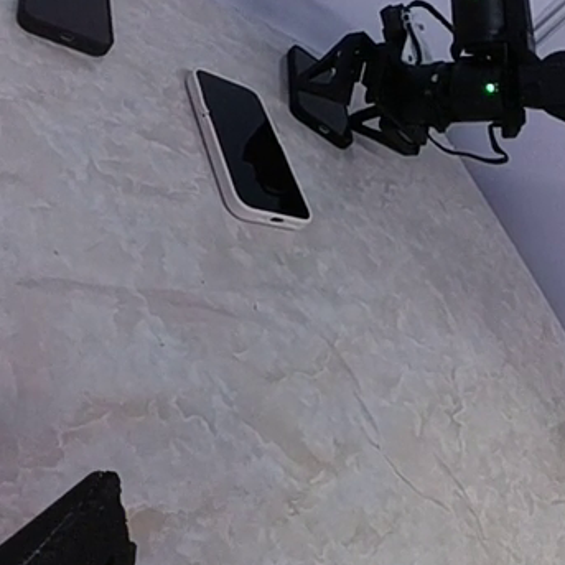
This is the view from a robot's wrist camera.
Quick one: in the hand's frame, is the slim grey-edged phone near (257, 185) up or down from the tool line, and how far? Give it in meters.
0.071 meters down
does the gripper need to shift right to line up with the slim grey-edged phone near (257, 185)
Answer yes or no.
no
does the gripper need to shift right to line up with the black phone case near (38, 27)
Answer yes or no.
no
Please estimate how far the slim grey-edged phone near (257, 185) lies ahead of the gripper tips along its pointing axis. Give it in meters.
0.315 meters
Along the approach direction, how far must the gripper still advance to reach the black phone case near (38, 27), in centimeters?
29.7 centimeters
